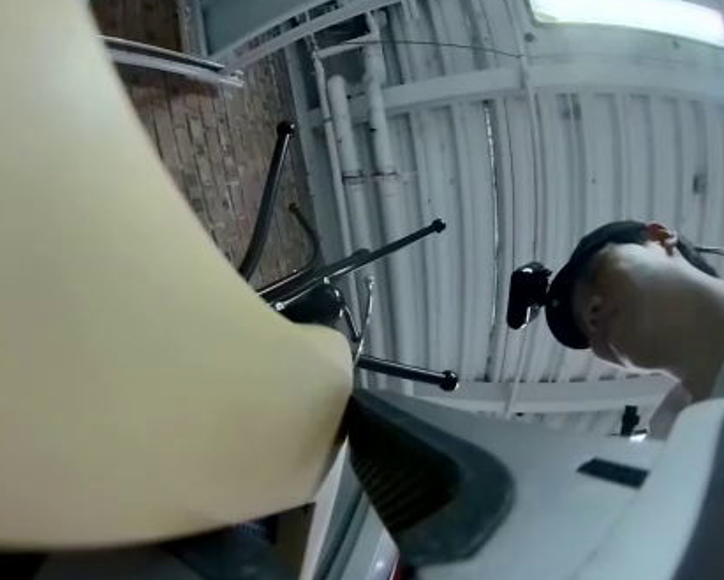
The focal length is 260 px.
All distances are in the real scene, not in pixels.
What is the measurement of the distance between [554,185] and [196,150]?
169.2 centimetres

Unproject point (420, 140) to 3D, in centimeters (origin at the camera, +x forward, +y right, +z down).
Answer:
(137.7, 35.4, -84.1)

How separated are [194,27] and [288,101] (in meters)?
0.640

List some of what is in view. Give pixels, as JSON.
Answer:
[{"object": "hanger", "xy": [14, 245]}]

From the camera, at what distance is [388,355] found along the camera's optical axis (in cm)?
169.4

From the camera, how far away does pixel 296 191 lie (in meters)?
1.183

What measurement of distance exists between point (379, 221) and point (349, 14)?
3.204 ft

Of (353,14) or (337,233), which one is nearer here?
(353,14)

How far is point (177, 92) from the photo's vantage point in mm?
530

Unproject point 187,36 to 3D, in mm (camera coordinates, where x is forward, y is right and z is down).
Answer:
(483, -508, -775)

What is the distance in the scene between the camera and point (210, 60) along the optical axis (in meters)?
0.521

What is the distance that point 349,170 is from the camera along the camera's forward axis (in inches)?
45.79

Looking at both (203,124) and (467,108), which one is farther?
(467,108)

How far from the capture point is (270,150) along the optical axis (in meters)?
0.972

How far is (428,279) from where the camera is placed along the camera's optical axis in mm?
1702

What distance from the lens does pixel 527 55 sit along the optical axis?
100.7 cm

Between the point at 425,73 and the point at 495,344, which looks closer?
the point at 425,73

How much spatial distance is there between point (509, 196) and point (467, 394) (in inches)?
51.92
